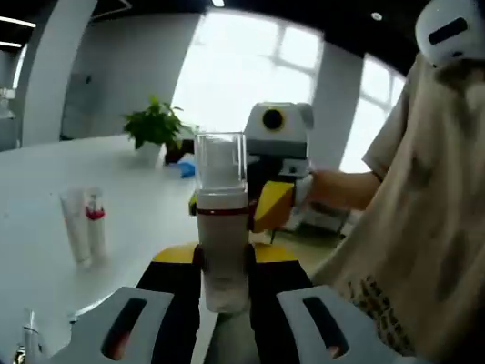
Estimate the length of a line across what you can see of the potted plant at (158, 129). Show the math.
Physical size ≈ 26.8 cm
Endpoints: (146, 109), (171, 149)
Size in the image = √((171 - 146)² + (149 - 109)²) = 47 px
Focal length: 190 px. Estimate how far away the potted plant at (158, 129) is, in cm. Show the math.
Distance = focal length × physical size / size in the image = 190 × 26.8 / 47 = 108.3 cm
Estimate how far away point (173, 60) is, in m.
2.288
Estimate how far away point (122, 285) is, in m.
0.298
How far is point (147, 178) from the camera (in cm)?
85.4
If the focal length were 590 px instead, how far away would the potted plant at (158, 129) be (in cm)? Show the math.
Distance = focal length × physical size / size in the image = 590 × 26.8 / 47 = 336.4 cm
